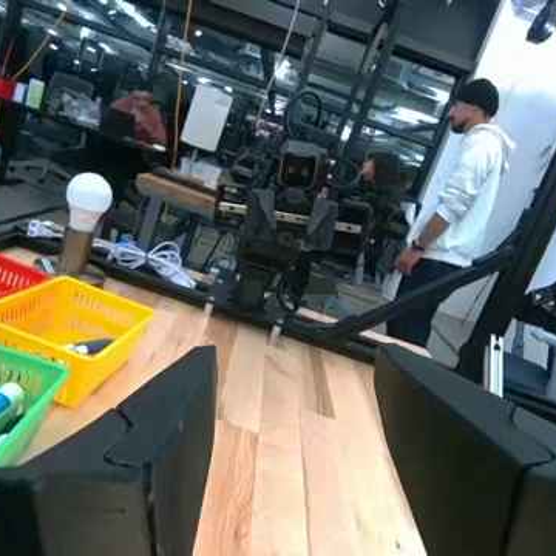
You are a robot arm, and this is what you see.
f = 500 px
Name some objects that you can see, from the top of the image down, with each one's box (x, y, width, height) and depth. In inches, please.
white light bulb: [66, 173, 47, 60]; 25.7 in
white cable: [93, 239, 103, 50]; 32.8 in
wooden workbench: [23, 280, 402, 276]; 18.1 in

